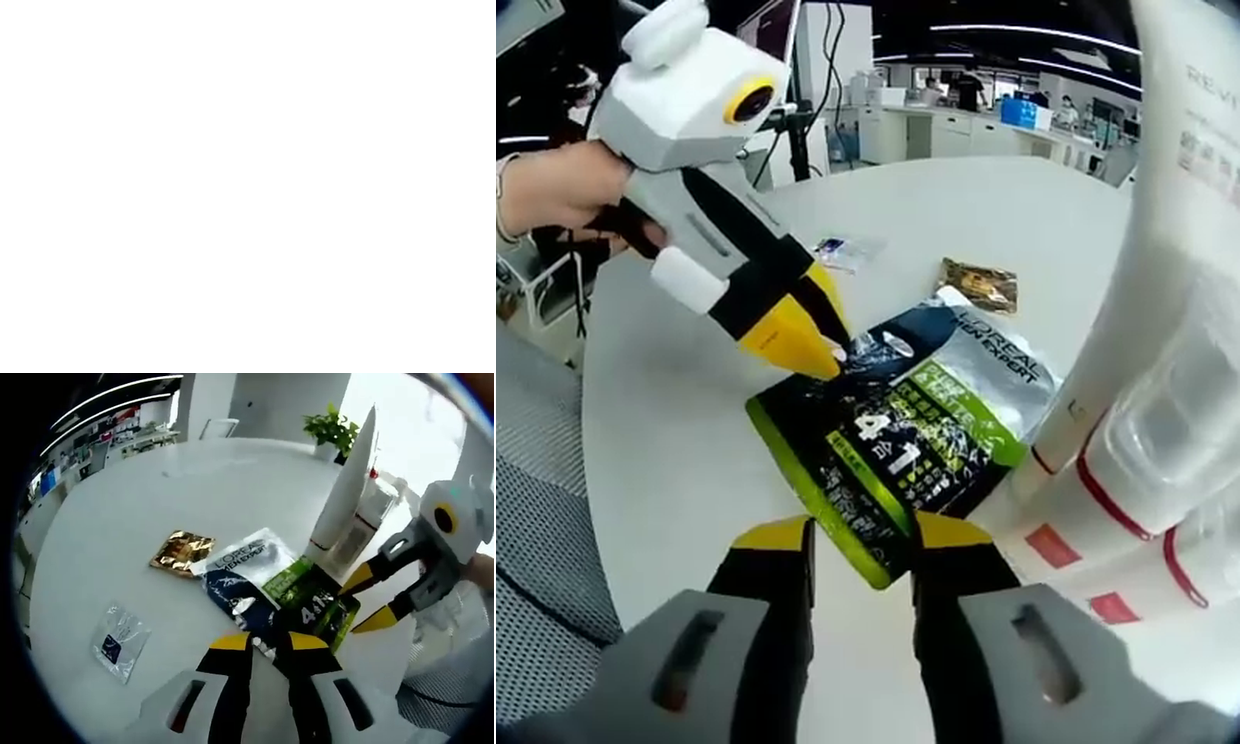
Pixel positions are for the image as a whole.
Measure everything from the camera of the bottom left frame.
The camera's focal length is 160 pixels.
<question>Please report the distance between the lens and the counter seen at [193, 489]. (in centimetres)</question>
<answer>27.4 cm.</answer>
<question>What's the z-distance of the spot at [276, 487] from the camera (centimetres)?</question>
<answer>33.1 cm.</answer>
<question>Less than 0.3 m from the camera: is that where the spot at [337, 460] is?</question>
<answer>No.</answer>
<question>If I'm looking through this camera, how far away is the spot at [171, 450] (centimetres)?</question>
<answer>52.5 cm.</answer>
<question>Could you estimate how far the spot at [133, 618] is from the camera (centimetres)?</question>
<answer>11.2 cm.</answer>
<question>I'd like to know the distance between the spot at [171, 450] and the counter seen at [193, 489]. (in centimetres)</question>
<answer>52.8 cm.</answer>
